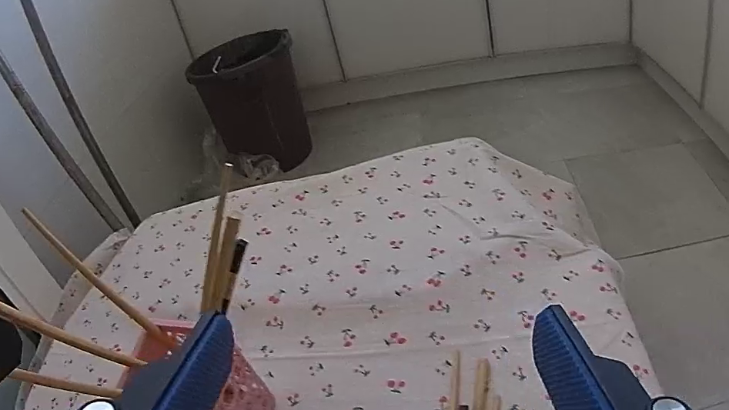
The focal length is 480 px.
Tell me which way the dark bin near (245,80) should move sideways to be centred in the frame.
right

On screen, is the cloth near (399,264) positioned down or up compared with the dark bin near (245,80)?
down

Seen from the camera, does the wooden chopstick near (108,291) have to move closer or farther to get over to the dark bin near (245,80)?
farther

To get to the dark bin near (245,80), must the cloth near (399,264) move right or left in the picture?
left

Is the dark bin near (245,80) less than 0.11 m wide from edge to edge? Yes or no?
no

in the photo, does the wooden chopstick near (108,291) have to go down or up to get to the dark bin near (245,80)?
up

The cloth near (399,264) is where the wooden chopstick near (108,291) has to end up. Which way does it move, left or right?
right

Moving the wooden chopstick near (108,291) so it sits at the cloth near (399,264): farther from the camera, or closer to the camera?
farther

